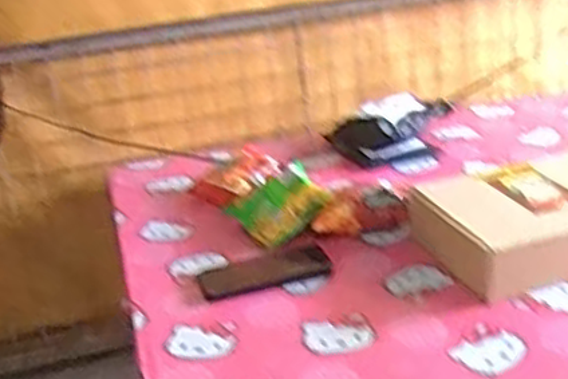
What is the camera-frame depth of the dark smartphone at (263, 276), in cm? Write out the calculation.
Opposite edges: (198, 287), (328, 256)
Real size across the view ≈ 17.1 cm
Apparent size = √((328 - 198)² + (287 - 256)²) = 134 px
Focal length ≈ 840 px
Distance from the camera = focal length · real size / apparent size = 840 · 17.1 / 134 = 107.2 cm
